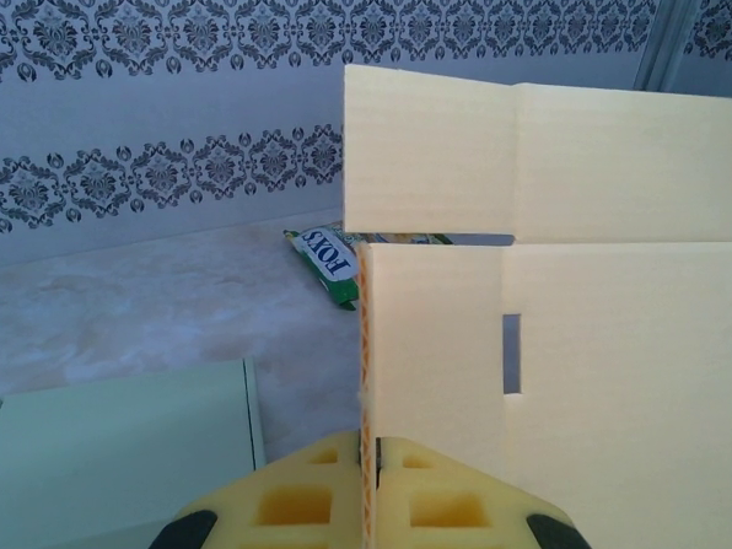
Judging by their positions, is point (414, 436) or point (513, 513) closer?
point (513, 513)

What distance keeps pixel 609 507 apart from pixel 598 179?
84 millimetres

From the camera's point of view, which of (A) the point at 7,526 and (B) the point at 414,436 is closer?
(B) the point at 414,436

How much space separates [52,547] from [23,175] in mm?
362

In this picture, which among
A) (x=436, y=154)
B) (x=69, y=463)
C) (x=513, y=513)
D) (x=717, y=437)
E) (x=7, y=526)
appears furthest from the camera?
(x=69, y=463)

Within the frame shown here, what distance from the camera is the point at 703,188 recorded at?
0.123 meters

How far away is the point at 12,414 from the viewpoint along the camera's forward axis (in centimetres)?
27.1

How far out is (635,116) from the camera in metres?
0.117

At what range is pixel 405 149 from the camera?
0.104 meters

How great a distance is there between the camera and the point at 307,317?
1.379 feet

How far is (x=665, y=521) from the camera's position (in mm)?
126

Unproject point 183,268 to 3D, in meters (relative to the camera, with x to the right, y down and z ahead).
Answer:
(-0.181, -0.006, 0.481)

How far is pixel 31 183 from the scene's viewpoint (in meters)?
0.450

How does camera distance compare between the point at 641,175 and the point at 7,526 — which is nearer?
the point at 641,175

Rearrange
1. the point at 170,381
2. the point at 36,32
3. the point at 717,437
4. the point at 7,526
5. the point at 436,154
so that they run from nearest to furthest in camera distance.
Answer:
the point at 436,154
the point at 717,437
the point at 7,526
the point at 170,381
the point at 36,32

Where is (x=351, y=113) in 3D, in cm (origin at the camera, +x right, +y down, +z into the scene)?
(-0.3, -3.3, 10.1)

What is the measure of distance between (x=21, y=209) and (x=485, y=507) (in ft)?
1.741

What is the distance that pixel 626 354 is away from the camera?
122 mm

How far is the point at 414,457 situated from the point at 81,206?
0.504 meters

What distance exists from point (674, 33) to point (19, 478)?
87.4 centimetres

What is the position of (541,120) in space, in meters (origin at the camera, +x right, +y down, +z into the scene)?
(0.041, -0.036, 0.113)

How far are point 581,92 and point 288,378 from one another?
29.3 cm

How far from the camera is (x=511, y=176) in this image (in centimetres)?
11.2
